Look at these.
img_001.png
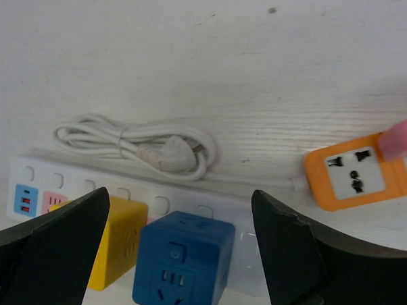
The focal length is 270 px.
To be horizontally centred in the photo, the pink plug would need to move left.
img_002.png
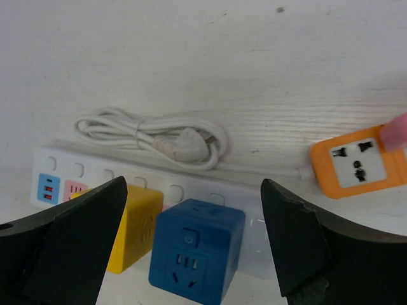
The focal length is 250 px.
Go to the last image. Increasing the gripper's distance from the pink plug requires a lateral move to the left.
